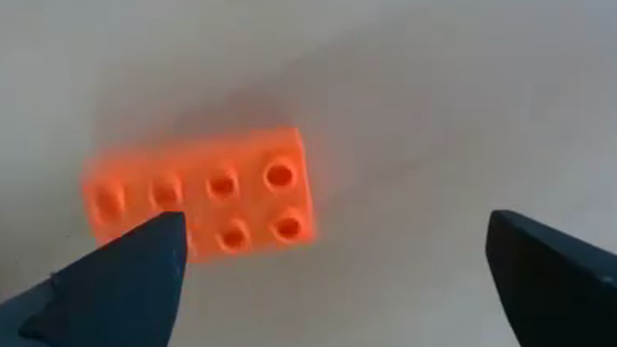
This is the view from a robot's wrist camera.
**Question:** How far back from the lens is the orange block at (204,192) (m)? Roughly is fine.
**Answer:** 0.15 m

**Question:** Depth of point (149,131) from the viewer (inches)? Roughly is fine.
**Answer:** 6 in

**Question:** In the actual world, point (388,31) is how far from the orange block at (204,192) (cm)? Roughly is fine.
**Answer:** 7 cm

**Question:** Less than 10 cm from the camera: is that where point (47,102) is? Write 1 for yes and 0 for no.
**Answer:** 0

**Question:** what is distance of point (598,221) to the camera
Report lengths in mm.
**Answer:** 193 mm

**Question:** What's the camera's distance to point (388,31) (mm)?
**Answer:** 160 mm

